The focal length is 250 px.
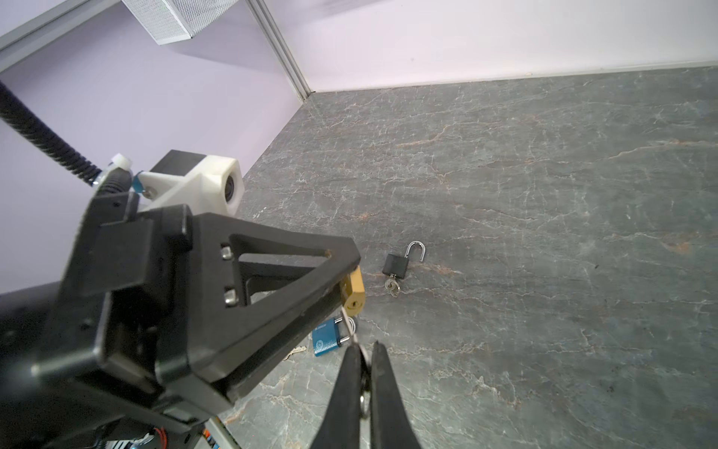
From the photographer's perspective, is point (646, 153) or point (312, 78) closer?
point (646, 153)

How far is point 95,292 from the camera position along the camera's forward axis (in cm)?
7.4

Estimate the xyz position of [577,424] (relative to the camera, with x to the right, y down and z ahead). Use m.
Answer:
(0.191, 0.175, 0.225)

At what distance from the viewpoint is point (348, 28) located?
2.063ft

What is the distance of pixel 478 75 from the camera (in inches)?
21.58

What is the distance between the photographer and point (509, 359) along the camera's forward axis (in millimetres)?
267

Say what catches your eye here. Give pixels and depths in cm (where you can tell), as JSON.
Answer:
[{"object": "key", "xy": [351, 330]}, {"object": "blue padlock", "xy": [326, 336], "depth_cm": 33.8}]

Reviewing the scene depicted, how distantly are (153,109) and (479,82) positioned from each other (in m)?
0.70

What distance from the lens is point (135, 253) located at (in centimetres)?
8.5

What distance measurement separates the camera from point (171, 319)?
88 mm

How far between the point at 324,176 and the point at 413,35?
1.177 ft

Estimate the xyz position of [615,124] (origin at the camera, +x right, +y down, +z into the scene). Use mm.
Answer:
(371, -127, 370)

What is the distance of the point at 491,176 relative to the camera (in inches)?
15.70

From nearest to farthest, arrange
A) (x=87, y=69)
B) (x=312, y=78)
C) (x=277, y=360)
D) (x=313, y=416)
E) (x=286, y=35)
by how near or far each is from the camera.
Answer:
(x=277, y=360), (x=313, y=416), (x=87, y=69), (x=286, y=35), (x=312, y=78)

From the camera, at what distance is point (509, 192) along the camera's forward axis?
371 millimetres

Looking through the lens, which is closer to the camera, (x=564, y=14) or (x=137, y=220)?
(x=137, y=220)

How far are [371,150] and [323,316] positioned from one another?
0.45m

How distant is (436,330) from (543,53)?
1.688 ft
